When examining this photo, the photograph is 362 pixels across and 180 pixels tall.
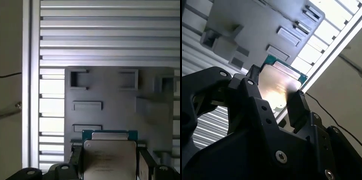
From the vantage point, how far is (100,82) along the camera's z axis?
1.263 feet

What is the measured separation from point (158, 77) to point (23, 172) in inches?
12.03

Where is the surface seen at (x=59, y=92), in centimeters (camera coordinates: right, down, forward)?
(-6.2, 0.6, 39.8)

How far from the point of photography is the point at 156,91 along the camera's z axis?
364 mm

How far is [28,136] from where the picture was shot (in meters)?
0.402

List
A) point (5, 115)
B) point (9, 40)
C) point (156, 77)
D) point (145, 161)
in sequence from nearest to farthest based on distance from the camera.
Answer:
point (145, 161) < point (156, 77) < point (5, 115) < point (9, 40)

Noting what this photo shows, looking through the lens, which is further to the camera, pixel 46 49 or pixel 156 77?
pixel 46 49

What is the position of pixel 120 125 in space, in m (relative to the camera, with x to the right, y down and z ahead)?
(0.062, 0.072, 0.383)

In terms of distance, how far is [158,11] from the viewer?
381mm

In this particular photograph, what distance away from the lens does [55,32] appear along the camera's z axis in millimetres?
397

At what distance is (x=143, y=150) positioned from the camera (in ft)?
0.499

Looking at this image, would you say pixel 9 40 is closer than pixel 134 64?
No

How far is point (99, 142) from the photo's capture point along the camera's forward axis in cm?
15.4

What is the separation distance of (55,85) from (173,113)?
0.246 m

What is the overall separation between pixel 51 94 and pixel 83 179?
262mm

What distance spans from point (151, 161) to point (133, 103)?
10.05 inches

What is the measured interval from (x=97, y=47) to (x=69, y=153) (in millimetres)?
222

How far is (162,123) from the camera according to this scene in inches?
14.89

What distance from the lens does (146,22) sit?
0.384 meters

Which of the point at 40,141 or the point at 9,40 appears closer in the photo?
the point at 40,141

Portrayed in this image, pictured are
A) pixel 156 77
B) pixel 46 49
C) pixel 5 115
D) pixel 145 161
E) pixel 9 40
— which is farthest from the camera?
pixel 9 40

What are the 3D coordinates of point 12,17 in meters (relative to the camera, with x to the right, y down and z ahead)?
(-0.495, -0.460, 1.244)

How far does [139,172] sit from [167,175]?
0.052 metres
